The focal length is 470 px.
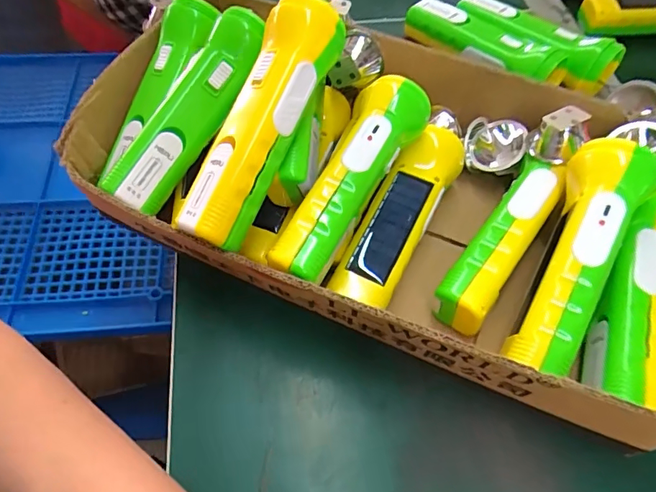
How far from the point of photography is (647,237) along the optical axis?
1.063ft

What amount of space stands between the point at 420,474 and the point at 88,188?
279mm

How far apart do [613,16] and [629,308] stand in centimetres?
38.4

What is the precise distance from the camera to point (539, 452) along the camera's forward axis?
299mm

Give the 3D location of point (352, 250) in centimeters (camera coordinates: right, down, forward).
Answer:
(1.6, 0.3, 32.6)

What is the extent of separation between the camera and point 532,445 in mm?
300

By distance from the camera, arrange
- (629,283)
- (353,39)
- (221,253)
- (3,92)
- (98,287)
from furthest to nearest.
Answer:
(3,92)
(98,287)
(353,39)
(629,283)
(221,253)

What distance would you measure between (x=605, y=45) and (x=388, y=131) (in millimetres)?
263

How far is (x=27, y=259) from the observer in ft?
1.842

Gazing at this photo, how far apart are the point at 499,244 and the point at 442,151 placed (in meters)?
0.088

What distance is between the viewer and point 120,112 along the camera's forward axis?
0.377 metres

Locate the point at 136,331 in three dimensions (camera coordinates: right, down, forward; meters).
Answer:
(-0.212, 0.095, 0.509)

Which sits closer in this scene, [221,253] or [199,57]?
[221,253]

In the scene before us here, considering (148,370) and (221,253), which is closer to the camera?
(221,253)

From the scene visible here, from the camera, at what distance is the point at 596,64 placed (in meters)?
0.448

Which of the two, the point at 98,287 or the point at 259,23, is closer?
the point at 259,23

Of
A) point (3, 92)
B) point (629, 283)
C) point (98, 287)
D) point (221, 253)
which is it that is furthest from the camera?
point (3, 92)

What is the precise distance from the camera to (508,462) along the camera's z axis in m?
0.296

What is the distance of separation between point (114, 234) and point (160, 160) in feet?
1.025

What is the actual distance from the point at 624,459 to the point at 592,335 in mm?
74

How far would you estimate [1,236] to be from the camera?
569 millimetres

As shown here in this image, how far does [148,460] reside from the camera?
263 mm

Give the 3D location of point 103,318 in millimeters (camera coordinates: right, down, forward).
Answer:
(-250, 81, 510)
